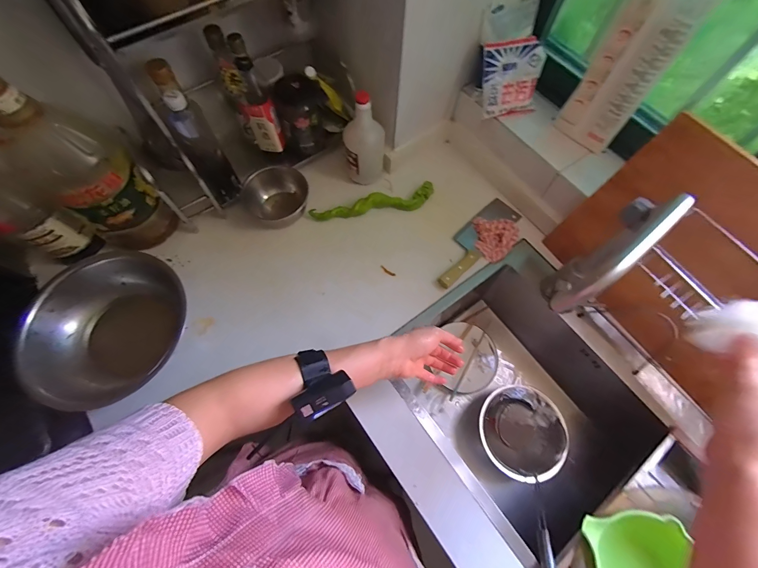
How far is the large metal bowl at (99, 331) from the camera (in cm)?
62.0
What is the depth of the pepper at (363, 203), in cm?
76.9
